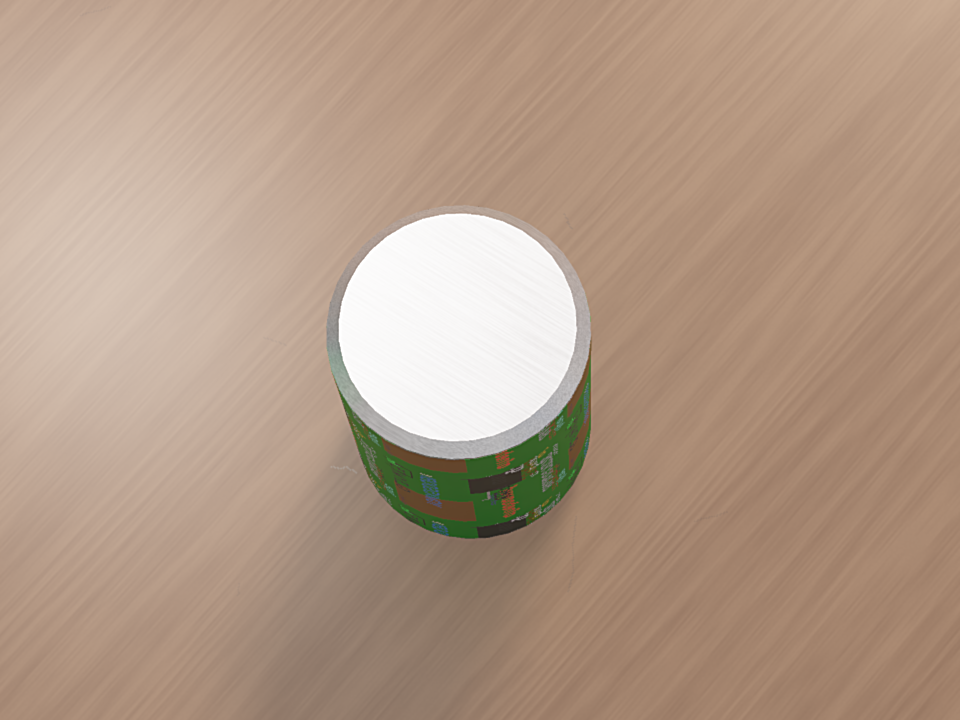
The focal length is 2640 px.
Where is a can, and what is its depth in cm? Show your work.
Pixel: (464, 369)
Opposite edges: (332, 371), (590, 371)
Size in pixels = 590 - 332 = 258 px
True size ≈ 7.2 cm
Distance from the camera = focal length * true size / size in pixels = 2640 * 7.2 / 258 = 73.7 cm
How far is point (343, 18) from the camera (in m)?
0.879
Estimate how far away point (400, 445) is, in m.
0.727
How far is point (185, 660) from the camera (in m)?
0.821
